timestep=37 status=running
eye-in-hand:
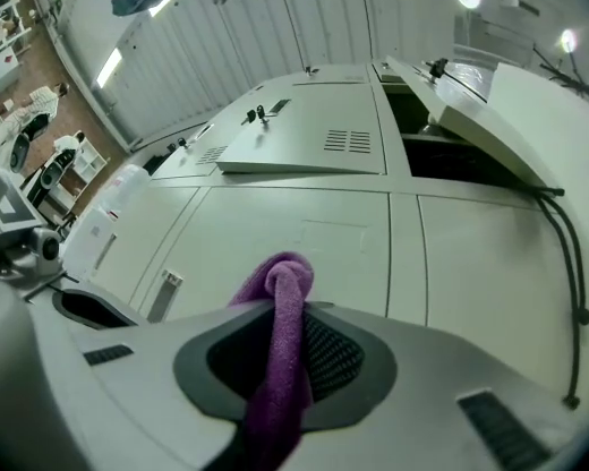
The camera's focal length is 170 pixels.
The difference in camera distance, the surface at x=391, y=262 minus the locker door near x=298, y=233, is -38 millimeters.
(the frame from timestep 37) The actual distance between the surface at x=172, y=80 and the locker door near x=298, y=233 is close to 3155 millimeters.
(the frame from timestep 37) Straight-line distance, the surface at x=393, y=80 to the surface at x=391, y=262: 549 millimeters.
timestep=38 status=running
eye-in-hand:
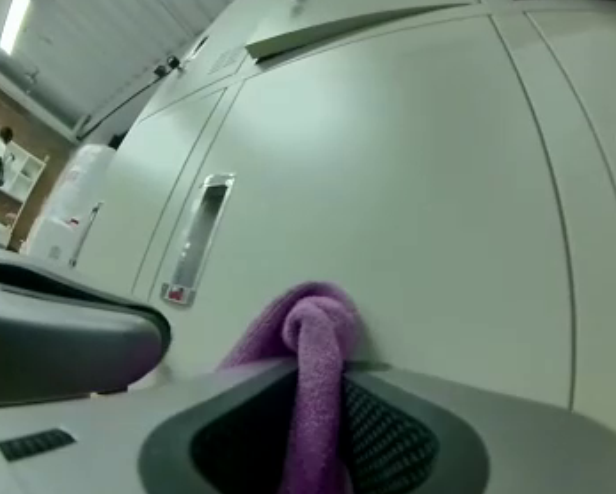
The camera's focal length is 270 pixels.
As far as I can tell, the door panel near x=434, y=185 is 125 millimeters from the camera.
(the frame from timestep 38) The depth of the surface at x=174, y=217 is 224 millimeters.
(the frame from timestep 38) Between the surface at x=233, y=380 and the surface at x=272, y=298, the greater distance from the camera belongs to the surface at x=272, y=298.
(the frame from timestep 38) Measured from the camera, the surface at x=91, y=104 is 2827 millimeters away.
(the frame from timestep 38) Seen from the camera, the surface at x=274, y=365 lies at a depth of 103 millimeters.
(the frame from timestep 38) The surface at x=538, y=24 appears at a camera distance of 124 millimeters.
